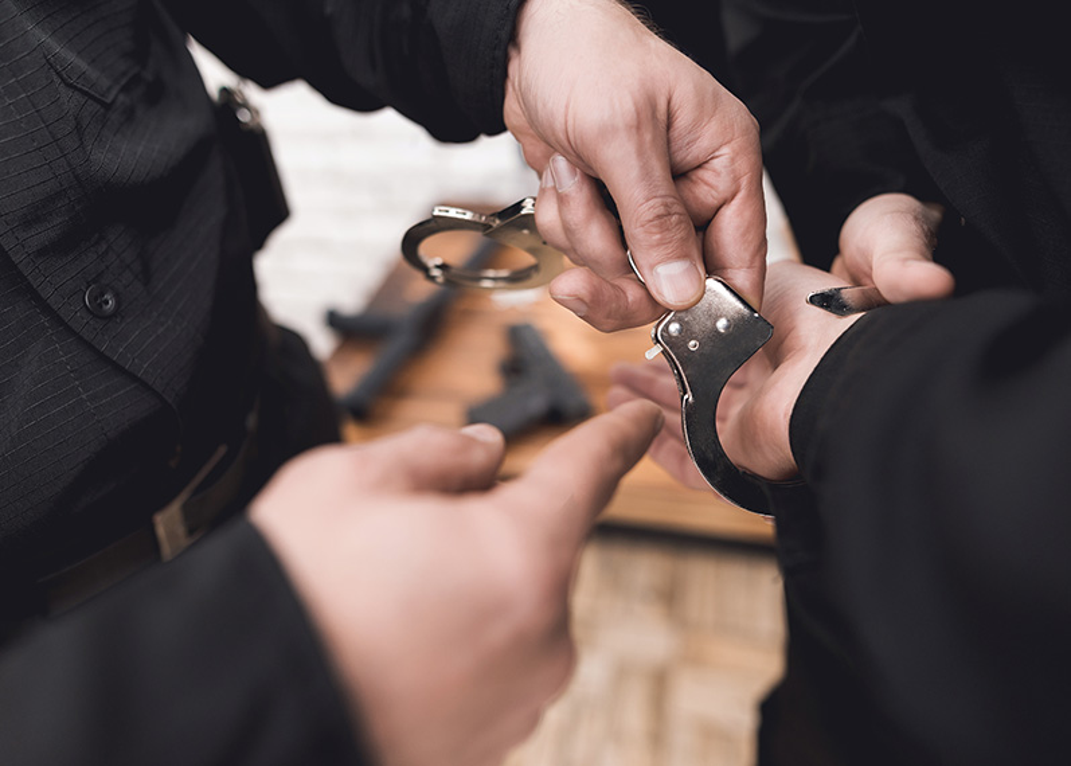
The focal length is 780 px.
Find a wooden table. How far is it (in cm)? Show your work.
Pixel: (479, 380)
Edge pixels: (370, 308), (769, 526)
Apparent size = √((769 - 370)² + (526 - 308)²) = 455 px
Real size ≈ 45.0 cm
Distance = focal length × real size / apparent size = 780 × 45.0 / 455 = 77.1 cm
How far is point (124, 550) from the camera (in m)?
0.36
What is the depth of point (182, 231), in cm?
35.9
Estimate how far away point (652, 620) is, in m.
0.78
